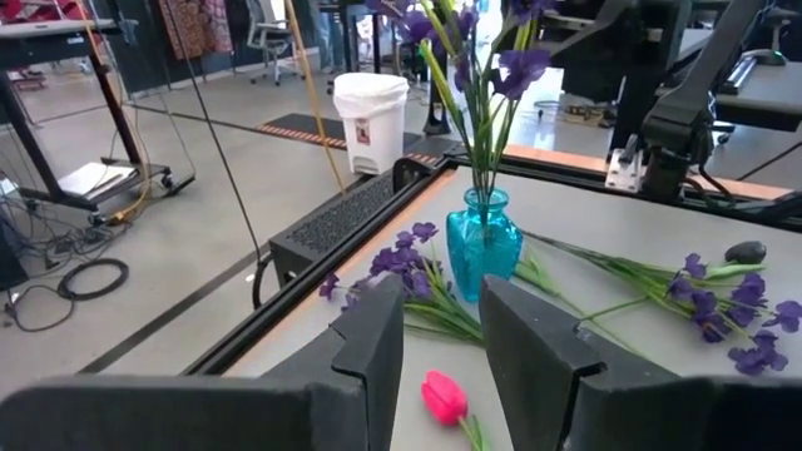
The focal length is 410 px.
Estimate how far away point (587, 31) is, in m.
0.332
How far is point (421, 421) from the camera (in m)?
0.345
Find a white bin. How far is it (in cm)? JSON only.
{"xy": [370, 115], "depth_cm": 244.8}
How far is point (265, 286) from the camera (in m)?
1.441
